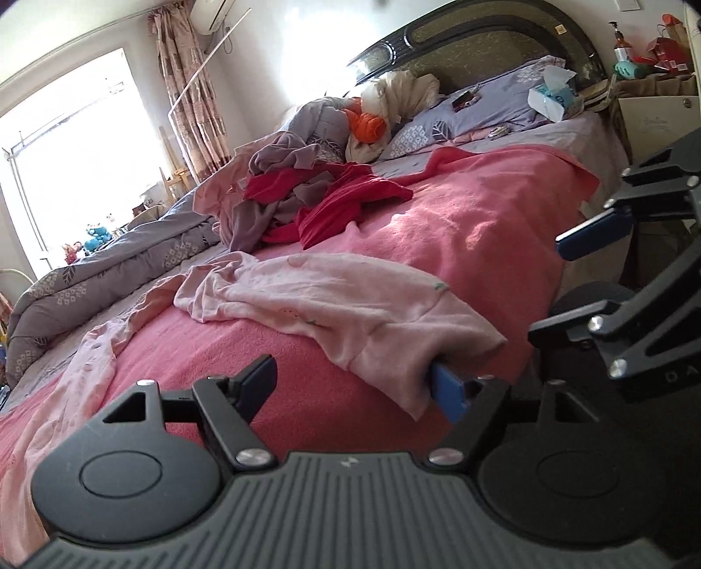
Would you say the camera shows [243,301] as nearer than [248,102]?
Yes

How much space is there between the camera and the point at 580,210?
0.342 m

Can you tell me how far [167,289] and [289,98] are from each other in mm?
1982

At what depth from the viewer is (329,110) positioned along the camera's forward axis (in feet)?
4.099

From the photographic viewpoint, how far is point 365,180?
0.472 meters

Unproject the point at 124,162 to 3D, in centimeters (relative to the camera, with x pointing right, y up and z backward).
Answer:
(-215.3, 111.4, -237.2)

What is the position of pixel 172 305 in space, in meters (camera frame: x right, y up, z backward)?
(-0.299, -0.040, -0.484)

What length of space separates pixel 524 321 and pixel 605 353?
5.07 inches

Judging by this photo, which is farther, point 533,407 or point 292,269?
point 292,269

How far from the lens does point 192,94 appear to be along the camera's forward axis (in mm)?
2059

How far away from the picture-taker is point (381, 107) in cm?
118.3

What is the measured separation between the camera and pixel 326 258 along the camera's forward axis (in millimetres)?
263

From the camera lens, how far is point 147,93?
1983 millimetres

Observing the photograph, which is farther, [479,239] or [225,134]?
[225,134]

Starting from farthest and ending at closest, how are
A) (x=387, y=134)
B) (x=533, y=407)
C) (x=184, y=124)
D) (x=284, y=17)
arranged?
1. (x=184, y=124)
2. (x=284, y=17)
3. (x=387, y=134)
4. (x=533, y=407)

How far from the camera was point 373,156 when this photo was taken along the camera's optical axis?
1234 mm

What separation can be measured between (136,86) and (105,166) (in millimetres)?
845

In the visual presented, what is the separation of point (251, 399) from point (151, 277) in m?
1.059

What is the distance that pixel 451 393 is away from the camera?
110 millimetres

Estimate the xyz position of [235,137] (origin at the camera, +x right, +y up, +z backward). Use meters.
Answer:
(-1.009, 1.231, -2.494)

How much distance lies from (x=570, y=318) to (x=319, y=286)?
6.48 inches

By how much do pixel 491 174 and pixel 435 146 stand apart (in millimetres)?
651

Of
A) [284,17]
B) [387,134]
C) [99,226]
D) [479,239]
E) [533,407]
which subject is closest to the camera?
[533,407]
